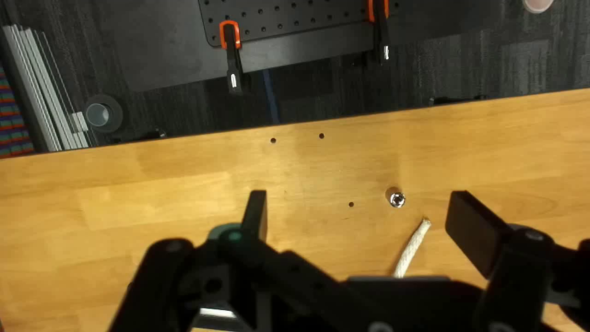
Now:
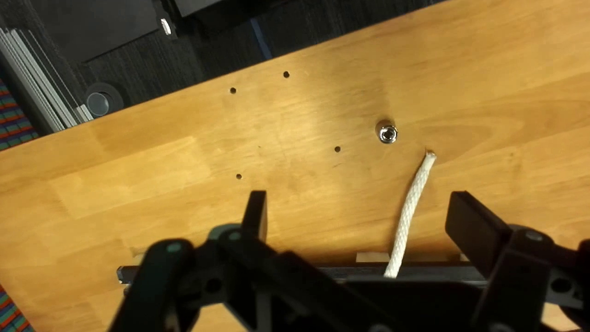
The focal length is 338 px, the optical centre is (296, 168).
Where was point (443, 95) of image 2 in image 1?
[443, 175]
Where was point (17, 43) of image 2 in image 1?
[29, 42]
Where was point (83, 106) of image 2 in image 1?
[79, 113]
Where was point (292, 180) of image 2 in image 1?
[306, 225]
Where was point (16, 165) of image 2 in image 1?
[48, 170]
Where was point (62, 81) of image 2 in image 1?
[63, 86]
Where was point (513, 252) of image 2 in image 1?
on the gripper
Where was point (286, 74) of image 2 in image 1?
[321, 136]
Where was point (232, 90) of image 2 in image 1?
[272, 140]
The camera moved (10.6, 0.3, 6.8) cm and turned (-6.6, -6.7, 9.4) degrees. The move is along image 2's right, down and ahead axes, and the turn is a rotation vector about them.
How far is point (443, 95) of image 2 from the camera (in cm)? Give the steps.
In image 1: (443, 175)
Lens distortion: small
Without the rotation = (443, 175) rotated by (6.6, 6.7, -9.4) degrees = (490, 106)
Shift in x = 490 − 443 = 47 px
Pixels from centre = 490 − 296 = 194 px
Depth = (focal length × move right − pixels from centre × move ahead) ÷ shift = (338 × 10.6 − 194 × 6.8) ÷ 47 = (3582.8 − 1319.2) ÷ 47 = 2263.6 ÷ 47 = 48.2 cm
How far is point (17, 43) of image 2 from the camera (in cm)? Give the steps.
In image 1: (29, 42)
Lens distortion: small
Without the rotation = (29, 42) rotated by (6.6, 6.7, -9.4) degrees = (60, 50)
Shift in x = 60 − 17 = 43 px
Pixels from centre = 60 − 296 = -236 px
Depth = (focal length × move right − pixels from centre × move ahead) ÷ shift = (338 × 10.6 − (-236) × 6.8) ÷ 43 = (3582.8 − (-1604.8)) ÷ 43 = 5187.6 ÷ 43 = 120.6 cm
